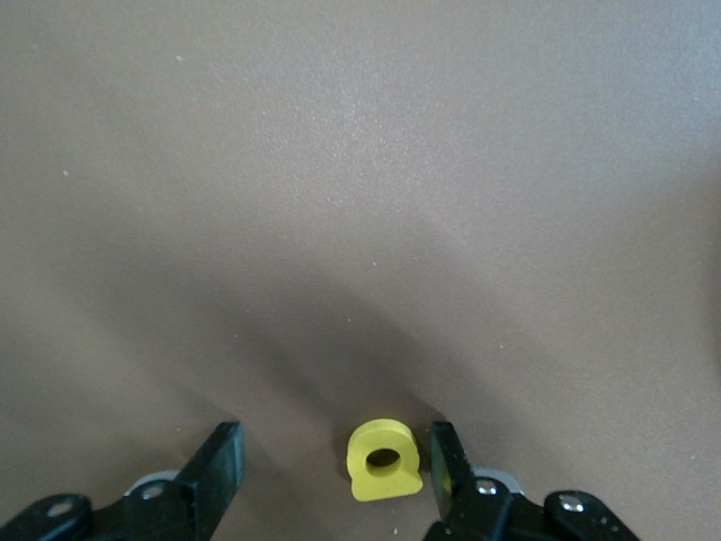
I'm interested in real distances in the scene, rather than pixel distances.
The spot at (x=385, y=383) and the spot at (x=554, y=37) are 0.124 m apart.
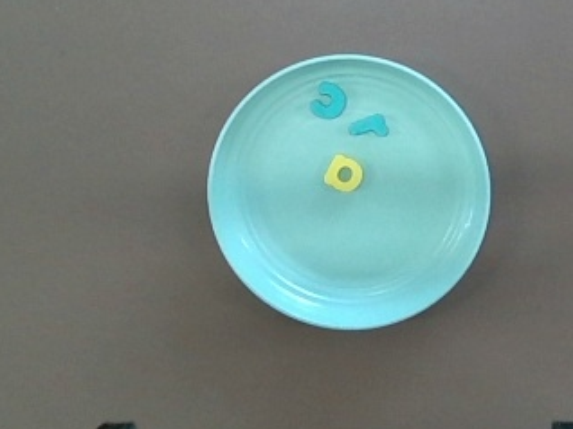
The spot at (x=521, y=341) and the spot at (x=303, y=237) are 0.185 m apart.
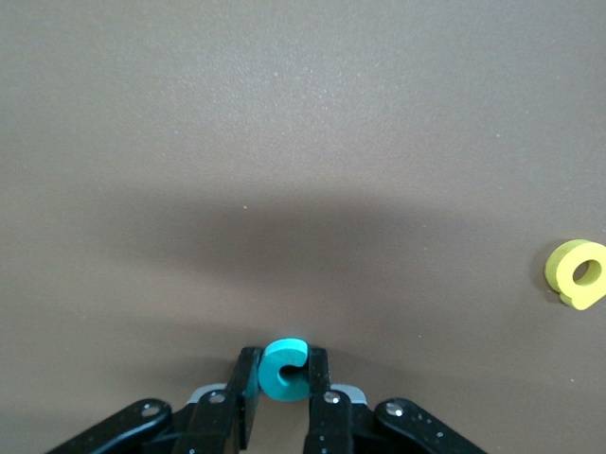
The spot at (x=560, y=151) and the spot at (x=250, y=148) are 0.121 m apart.
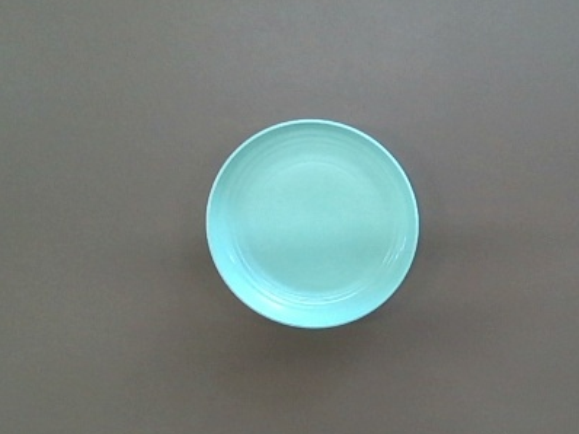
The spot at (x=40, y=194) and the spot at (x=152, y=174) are 0.112 m apart.
